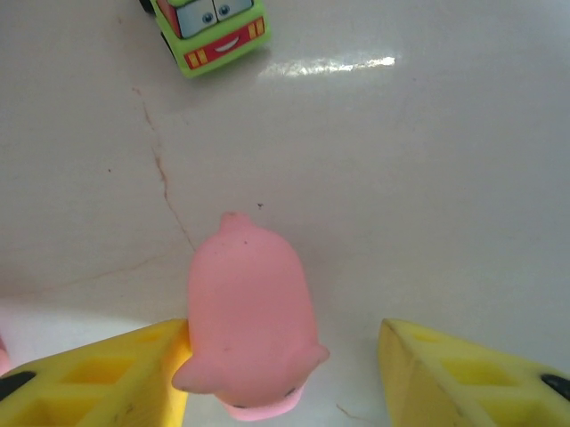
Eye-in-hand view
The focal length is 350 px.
- I'm about to grab the pink pig seen at <258, 350>. How wide is it? In inches, please.
- 1.4 inches
